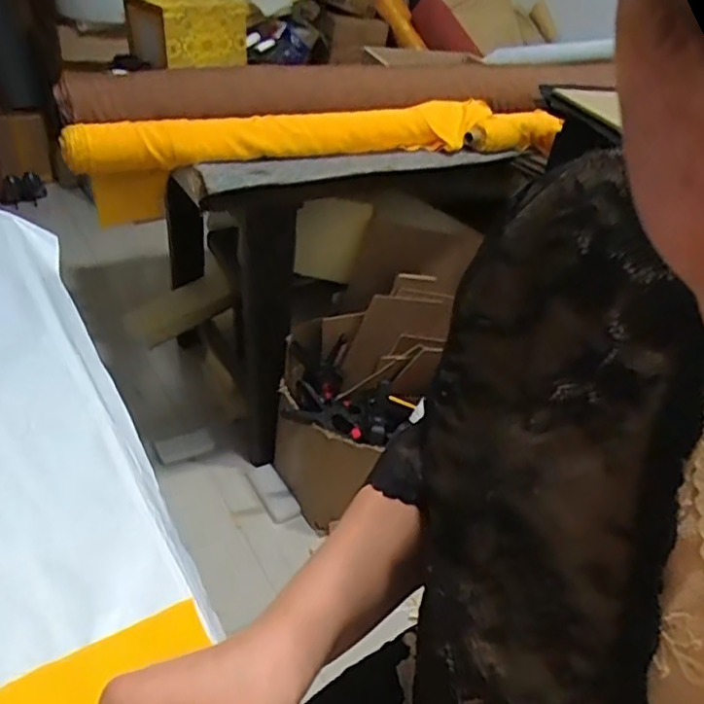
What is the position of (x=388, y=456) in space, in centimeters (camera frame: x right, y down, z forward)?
(2.7, 7.8, 46.7)

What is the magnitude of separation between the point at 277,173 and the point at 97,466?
2.058 ft

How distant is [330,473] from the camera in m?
1.330

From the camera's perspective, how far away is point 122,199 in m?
1.051

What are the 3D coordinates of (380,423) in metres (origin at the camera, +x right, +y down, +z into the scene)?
(0.057, 0.142, 1.250)

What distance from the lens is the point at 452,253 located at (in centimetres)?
131.4

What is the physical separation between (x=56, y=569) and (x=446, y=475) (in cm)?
28.0

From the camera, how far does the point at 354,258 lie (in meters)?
1.308

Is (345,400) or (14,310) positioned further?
(345,400)

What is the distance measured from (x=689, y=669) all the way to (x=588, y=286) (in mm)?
140

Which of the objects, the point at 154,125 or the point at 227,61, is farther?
the point at 227,61

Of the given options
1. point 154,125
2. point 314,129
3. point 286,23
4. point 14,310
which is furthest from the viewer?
point 286,23

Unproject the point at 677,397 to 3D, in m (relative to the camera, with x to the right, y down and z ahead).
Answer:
(0.112, 0.016, 0.215)

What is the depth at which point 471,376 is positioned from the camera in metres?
0.295

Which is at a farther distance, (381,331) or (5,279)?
(381,331)

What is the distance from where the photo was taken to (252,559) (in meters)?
1.272

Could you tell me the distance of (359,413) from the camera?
1.303 m

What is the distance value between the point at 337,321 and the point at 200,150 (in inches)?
17.20

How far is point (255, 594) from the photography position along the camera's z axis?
120.4 cm

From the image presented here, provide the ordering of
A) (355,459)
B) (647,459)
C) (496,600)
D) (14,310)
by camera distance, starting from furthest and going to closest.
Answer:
1. (355,459)
2. (14,310)
3. (496,600)
4. (647,459)

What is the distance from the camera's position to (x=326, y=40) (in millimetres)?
2519

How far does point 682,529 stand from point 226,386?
1596 millimetres

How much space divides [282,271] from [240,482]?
0.484m
